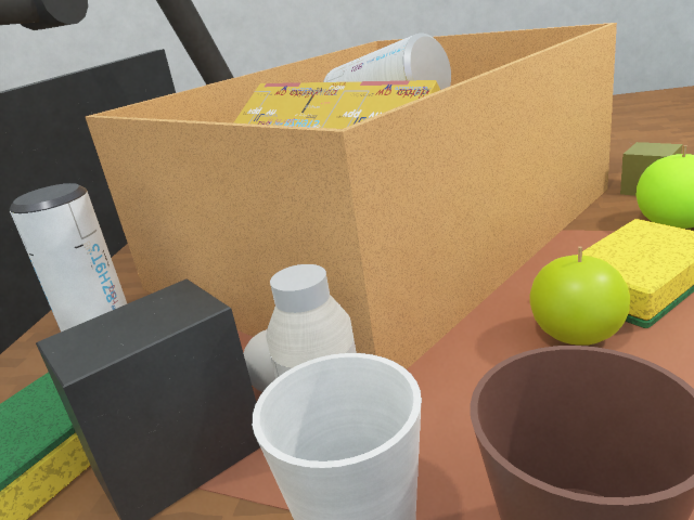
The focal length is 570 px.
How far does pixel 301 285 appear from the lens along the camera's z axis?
29.3 centimetres

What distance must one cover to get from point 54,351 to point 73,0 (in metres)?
0.438

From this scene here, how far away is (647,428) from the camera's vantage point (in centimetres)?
24.4

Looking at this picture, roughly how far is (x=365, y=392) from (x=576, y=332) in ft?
0.542

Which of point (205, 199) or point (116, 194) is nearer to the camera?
point (205, 199)

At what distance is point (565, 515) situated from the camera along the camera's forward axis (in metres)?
0.193

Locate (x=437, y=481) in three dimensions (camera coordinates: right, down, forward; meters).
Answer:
(0.047, 0.115, 0.296)

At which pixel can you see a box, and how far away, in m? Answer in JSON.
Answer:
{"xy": [156, 395], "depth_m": 0.285}

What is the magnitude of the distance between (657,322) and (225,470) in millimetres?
302

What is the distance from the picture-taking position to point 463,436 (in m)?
0.323

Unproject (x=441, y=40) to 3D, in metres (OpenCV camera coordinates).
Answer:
(0.112, -0.260, 0.675)

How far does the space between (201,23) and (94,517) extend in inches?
25.78

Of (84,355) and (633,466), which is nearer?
(633,466)

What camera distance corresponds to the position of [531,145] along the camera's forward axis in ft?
1.519

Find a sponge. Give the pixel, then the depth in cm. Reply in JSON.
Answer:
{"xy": [650, 267], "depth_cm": 40.2}

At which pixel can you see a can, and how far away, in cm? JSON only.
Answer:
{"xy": [68, 252], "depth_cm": 41.2}

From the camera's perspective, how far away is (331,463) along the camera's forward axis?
0.205 m

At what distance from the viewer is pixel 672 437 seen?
232mm

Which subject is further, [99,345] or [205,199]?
[205,199]

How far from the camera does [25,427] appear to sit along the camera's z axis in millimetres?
334
